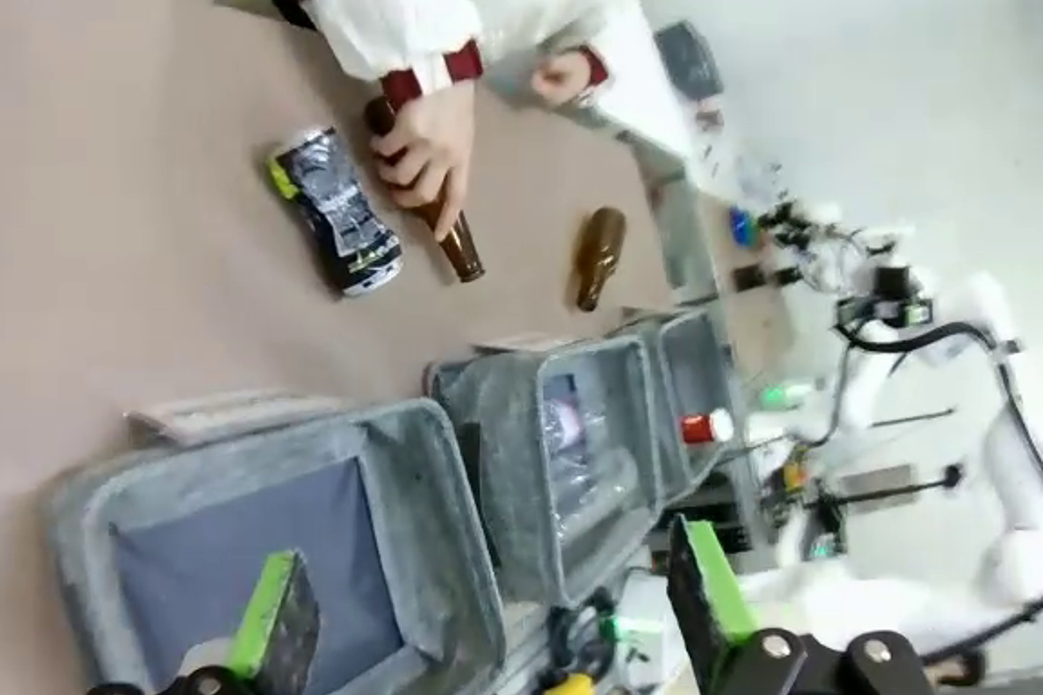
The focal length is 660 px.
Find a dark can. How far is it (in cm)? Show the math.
Position in the image: (339, 210)
Opposite edges: (294, 137), (377, 286)
Size in the image = sqrt((377 - 294)^2 + (286 - 137)^2) = 171 px
True size: about 12.9 cm
Distance from the camera = focal length * true size / size in the image = 660 * 12.9 / 171 = 49.8 cm
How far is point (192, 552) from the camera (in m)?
0.374
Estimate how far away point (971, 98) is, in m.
2.691
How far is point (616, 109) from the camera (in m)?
1.239
